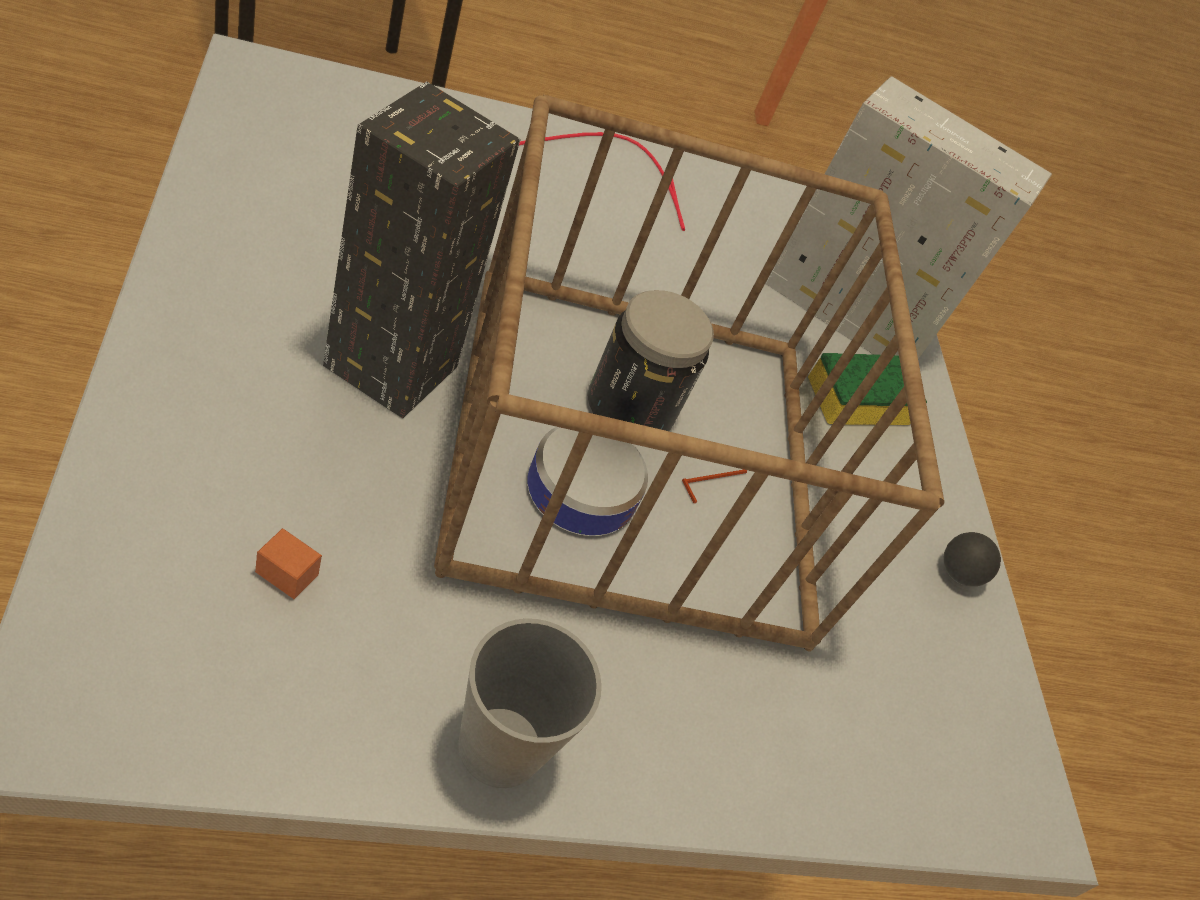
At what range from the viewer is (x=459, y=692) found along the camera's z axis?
70.7 cm

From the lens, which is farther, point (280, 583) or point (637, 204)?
point (637, 204)

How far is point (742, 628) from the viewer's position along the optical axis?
0.784m

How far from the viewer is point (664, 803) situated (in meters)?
0.700

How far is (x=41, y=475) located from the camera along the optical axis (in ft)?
5.527

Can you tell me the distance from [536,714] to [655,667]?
10.2 cm

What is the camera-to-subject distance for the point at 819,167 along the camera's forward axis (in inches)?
111.21

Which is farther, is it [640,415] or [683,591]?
[640,415]

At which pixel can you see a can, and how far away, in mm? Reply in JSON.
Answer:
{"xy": [594, 484], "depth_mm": 797}

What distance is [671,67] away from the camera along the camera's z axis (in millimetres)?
2919

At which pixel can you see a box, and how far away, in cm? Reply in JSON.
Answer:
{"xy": [932, 209], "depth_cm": 92.0}

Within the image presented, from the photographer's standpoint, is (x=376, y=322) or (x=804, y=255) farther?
(x=804, y=255)

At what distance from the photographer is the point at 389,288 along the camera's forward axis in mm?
749

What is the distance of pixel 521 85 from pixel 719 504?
204.7 cm

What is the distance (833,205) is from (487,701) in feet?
1.752

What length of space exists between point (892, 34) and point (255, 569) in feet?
10.505

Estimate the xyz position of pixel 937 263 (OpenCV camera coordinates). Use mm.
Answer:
(286, -158, 945)

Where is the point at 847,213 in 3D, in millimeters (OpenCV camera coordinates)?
(214, -204, 964)

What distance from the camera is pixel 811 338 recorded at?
102.1 cm
